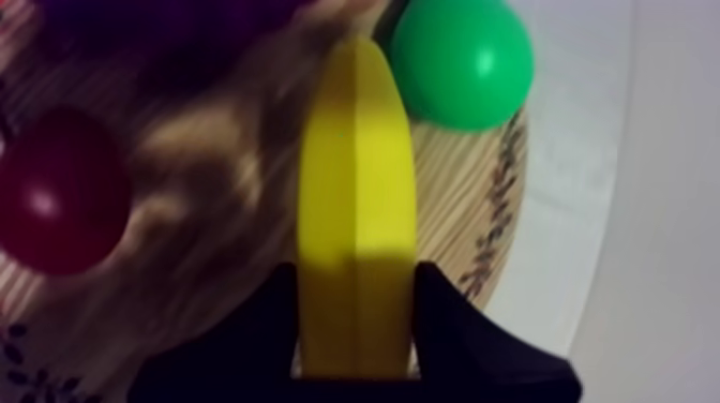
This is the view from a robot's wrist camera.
Q1. Camera-wise, the green pear near (463, 61) or the yellow banana near (357, 214), which is closer?
A1. The yellow banana

Q2. Could you figure out which of the small red fruit near (50, 195) and the round wooden board near (478, 204) is farther away?
A2. The round wooden board

Q3. Who is nearer to the camera, point (420, 50) or point (559, 96)?
A3. Point (420, 50)

Q4. How much distance separates the camera from point (109, 330)?
A4. 13 centimeters

